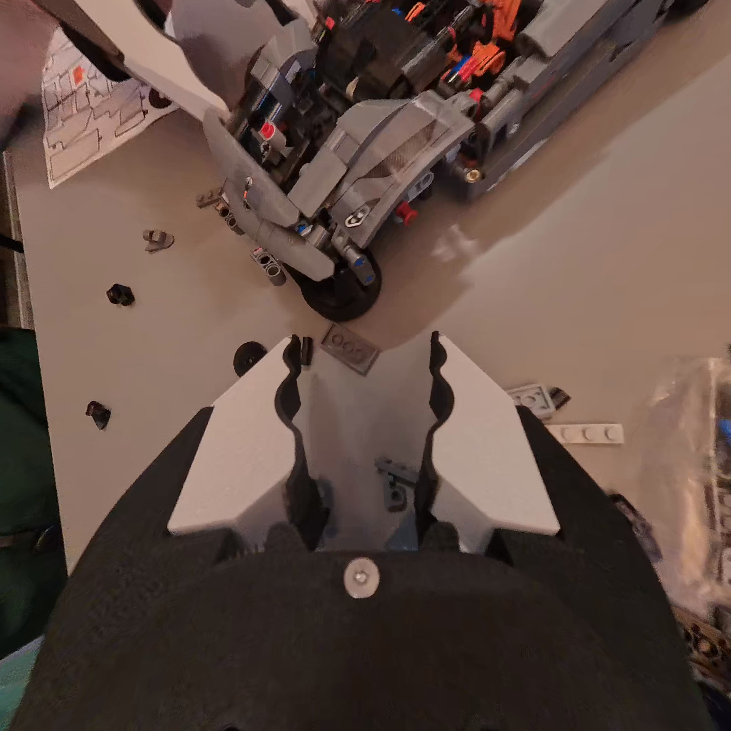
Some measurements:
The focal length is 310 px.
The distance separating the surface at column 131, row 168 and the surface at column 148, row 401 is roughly 18.2 cm.
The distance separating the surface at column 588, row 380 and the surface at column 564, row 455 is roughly 7.9 cm.
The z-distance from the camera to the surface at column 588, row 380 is 13.5 cm.
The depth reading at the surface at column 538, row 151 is 15.1 cm.
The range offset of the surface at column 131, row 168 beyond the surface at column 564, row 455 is 16.1 cm.
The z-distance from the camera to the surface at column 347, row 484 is 16.2 cm.
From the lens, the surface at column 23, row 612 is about 26.9 cm away.
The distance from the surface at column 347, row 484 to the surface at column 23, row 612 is 34.6 cm.
